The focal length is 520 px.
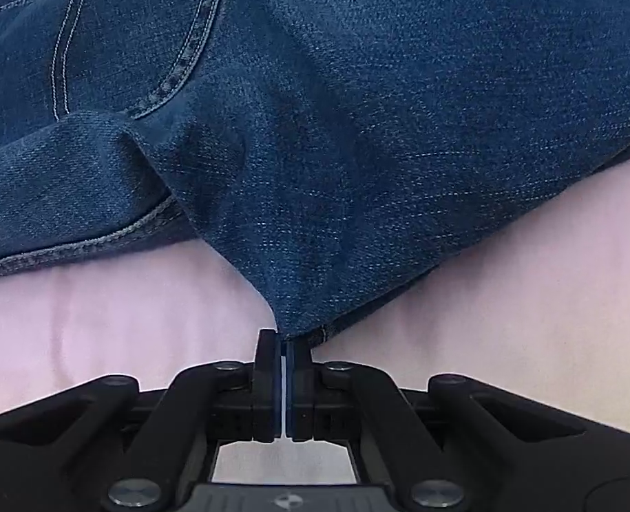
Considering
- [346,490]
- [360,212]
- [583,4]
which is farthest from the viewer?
[583,4]

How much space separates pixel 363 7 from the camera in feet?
0.587

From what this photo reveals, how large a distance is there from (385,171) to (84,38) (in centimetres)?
15.5

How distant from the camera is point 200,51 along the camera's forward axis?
0.188 m

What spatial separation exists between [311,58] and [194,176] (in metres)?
0.058

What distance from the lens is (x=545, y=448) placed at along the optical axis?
6.8cm

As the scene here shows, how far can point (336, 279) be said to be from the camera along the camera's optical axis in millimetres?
148

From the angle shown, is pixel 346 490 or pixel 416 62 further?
pixel 416 62

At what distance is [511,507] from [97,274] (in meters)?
0.169

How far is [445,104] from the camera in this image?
0.158 meters

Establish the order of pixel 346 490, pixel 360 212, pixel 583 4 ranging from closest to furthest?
pixel 346 490
pixel 360 212
pixel 583 4

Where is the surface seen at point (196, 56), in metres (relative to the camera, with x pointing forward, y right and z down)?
(0.187, -0.046, -0.078)

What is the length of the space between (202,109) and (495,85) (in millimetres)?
102

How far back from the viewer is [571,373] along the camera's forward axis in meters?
0.146

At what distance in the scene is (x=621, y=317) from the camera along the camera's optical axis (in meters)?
0.149

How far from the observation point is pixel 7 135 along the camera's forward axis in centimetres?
19.9

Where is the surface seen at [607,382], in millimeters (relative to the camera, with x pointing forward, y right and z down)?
(143, 95, 42)

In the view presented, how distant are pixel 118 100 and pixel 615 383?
0.701 ft

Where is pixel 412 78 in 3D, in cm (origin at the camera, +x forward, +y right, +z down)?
(16.1, 3.3, -5.9)

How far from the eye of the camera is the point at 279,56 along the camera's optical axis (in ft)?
0.569

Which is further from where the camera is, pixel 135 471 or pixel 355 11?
pixel 355 11
